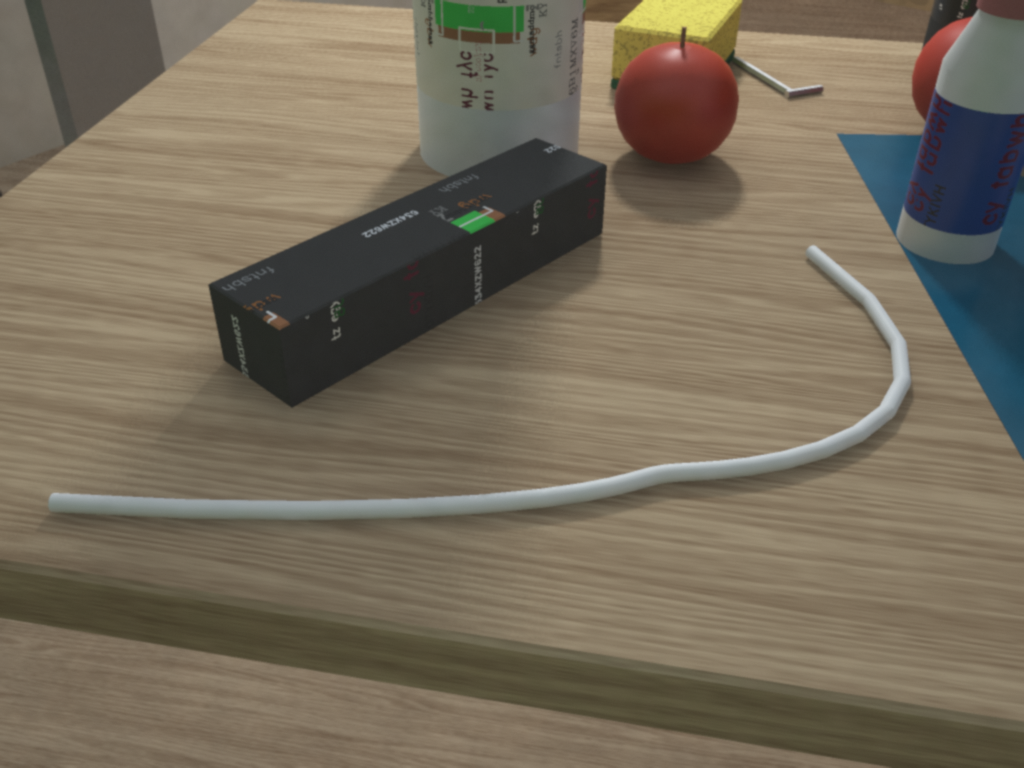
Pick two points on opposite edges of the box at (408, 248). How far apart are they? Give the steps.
Physical span ~ 5.6 cm
Endpoints: (389, 204), (442, 322)
Span in pixels = sqrt((442 - 389)**2 + (322 - 204)**2) = 129 px
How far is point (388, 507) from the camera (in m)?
0.32
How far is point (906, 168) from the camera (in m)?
0.54
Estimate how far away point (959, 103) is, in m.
0.42
